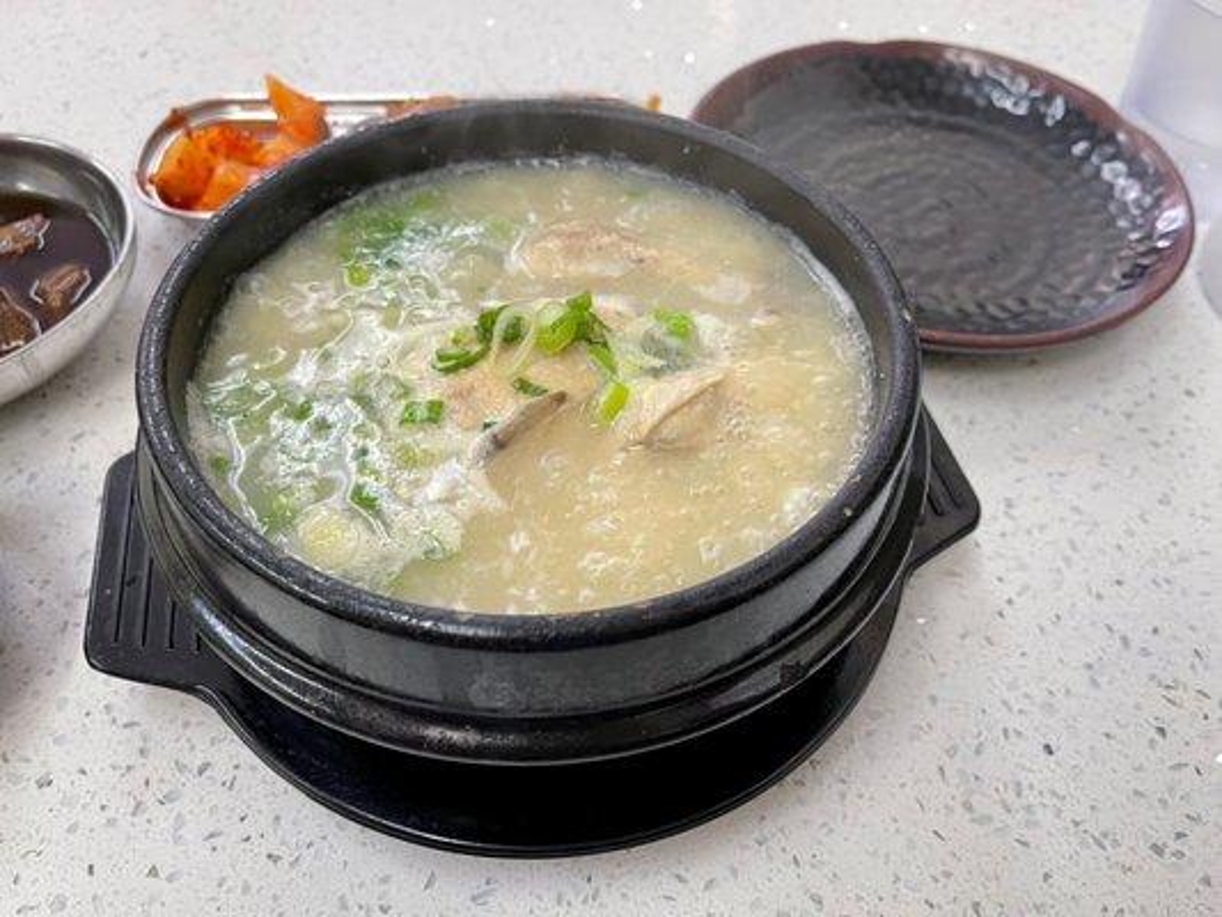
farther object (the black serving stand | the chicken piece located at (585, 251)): chicken piece
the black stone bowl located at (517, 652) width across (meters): 0.165
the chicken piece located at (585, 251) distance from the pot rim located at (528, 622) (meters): 0.146
